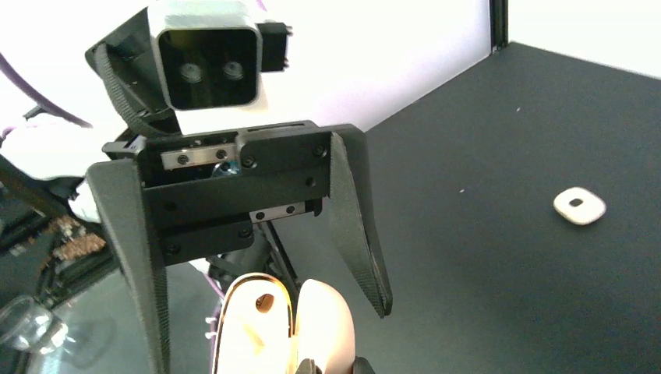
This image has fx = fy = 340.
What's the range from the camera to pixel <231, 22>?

137 millimeters

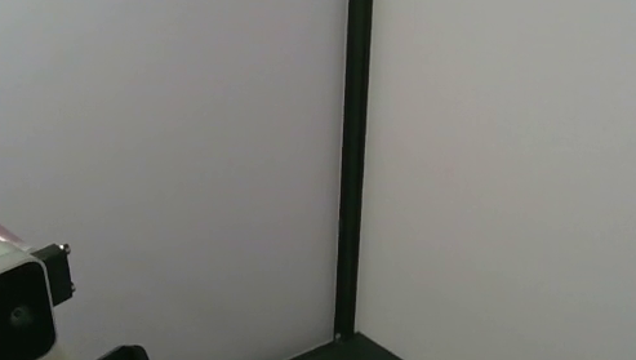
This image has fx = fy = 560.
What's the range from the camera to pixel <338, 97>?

951 millimeters

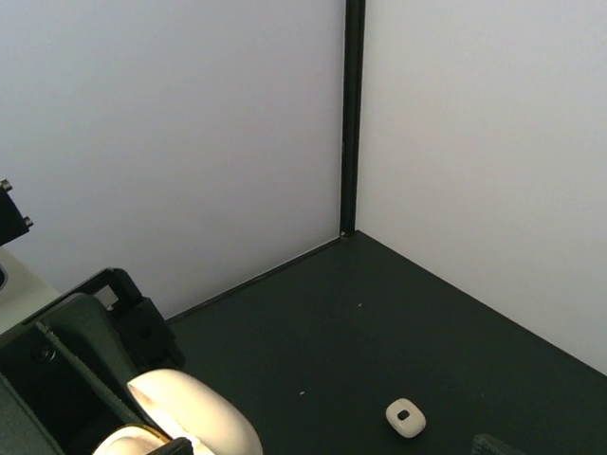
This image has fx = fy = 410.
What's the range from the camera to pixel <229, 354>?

710 millimeters

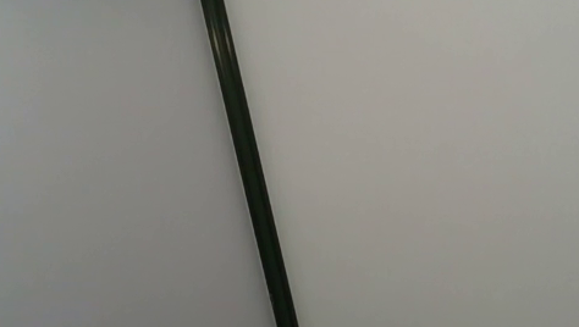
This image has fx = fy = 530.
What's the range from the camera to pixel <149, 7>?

848 millimeters

